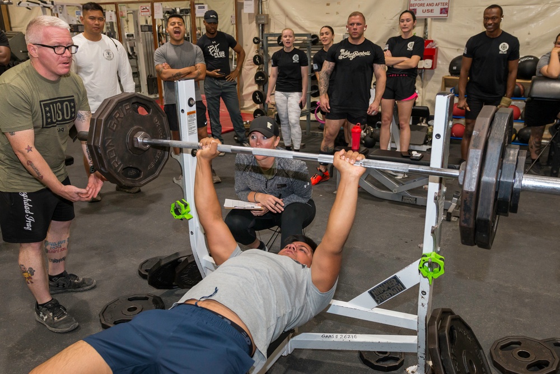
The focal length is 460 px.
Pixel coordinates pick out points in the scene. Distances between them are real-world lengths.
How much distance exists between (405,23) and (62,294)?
3.41m

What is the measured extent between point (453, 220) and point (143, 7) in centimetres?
579

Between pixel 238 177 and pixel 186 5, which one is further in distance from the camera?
pixel 186 5

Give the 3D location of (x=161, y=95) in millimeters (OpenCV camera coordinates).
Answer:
(-1907, -1463, 7297)

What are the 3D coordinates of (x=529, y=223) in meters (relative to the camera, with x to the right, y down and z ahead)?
(1.72, 0.25, 3.13)

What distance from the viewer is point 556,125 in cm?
414

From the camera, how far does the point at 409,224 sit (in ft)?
10.4

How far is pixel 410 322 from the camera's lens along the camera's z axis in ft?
5.40

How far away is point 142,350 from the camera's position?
1212mm

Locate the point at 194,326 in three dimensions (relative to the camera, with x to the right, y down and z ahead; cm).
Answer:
(-24, 38, 126)

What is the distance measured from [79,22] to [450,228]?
6406mm

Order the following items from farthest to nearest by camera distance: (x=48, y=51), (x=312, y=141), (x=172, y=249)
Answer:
(x=312, y=141) > (x=172, y=249) > (x=48, y=51)

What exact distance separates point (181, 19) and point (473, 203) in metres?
3.28

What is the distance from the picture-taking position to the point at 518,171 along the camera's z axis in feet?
3.87

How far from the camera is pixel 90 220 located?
3.26 metres

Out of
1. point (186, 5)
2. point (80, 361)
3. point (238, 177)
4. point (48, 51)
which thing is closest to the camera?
point (80, 361)

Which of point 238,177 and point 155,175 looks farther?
point 238,177

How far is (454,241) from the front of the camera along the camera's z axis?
2.84 metres

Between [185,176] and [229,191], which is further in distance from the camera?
[229,191]

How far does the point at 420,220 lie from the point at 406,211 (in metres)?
0.17

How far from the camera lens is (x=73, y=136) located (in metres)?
2.47

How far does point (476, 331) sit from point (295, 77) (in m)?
3.26

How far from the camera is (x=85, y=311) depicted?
2.22 metres
